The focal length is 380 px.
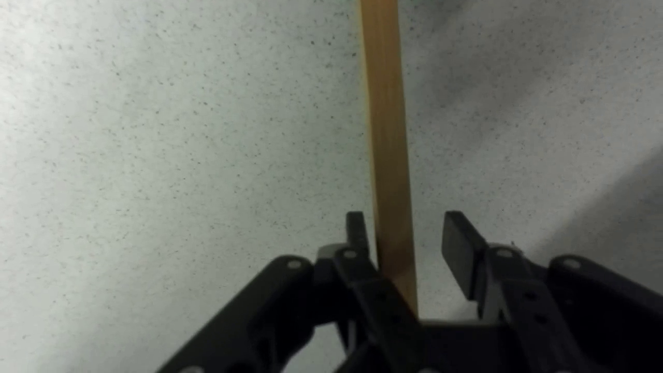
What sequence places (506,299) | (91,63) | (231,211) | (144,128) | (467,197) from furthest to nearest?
(467,197), (231,211), (144,128), (91,63), (506,299)

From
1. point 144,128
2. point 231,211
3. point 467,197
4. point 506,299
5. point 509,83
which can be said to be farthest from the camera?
point 467,197

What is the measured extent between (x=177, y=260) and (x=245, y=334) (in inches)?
10.42

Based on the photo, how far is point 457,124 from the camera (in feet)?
0.96

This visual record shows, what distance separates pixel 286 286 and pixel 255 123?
0.597 ft

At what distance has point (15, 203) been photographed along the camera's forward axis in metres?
0.28

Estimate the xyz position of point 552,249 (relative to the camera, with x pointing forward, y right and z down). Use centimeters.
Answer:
(37.4, 21.6, 6.2)

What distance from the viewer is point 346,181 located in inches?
12.10

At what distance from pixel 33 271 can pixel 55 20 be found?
20.9cm

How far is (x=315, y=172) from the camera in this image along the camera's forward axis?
29.9 centimetres

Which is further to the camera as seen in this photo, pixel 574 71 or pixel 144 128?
pixel 574 71

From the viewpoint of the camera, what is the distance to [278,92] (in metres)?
0.26

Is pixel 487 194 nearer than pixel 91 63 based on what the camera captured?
No

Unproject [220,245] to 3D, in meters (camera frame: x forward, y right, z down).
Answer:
(0.325, -0.096, 0.050)

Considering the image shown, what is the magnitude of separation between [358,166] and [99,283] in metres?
0.25

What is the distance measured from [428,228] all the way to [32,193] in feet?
1.03

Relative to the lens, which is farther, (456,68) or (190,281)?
(190,281)

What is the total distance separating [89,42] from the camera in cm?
22.7

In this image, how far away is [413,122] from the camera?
0.941 ft

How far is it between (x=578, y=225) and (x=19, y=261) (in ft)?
1.60

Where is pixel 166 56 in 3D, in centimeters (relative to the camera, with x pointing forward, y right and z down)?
(23.7, -10.4, -8.2)

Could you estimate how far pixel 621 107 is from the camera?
30.4cm

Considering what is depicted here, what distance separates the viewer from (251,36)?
0.24 meters
